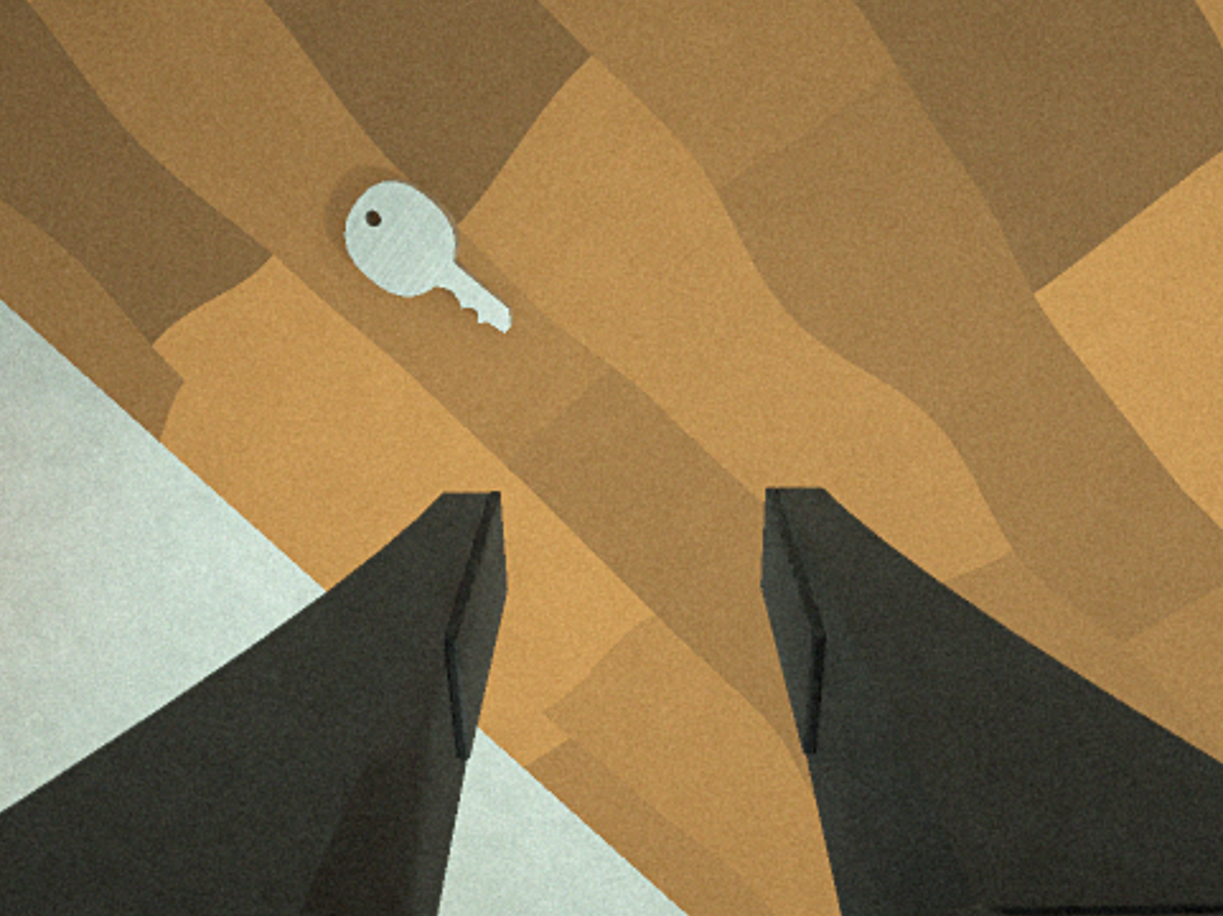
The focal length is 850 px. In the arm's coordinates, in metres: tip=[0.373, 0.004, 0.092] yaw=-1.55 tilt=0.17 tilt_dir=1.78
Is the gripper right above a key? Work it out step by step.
Key: at (415, 248)
Going straight down, the gripper lands at: (693, 332)
Error right in the image ≈ -0.067 m
Error up in the image ≈ 0.019 m
Image right, in the arm's axes = (cos(yaw), sin(yaw)) = (cos(-1.55), sin(-1.55)) = (0.021, -1.000)
Image up, in the arm's axes = (-sin(yaw), cos(yaw)) = (1.000, 0.021)
Move = error right · image right + error up · image up = -0.067 · (0.021, -1.000) + 0.019 · (1.000, 0.021) = (0.018, 0.067) m
Goal = tip + move = (0.373, 0.004) + (0.018, 0.067) = (0.391, 0.071) m
Length of the move = √(0.018² + 0.067²) = 0.069 m
Lined up (within 0.02 m)? 0.069 ≥ 0.02, so no
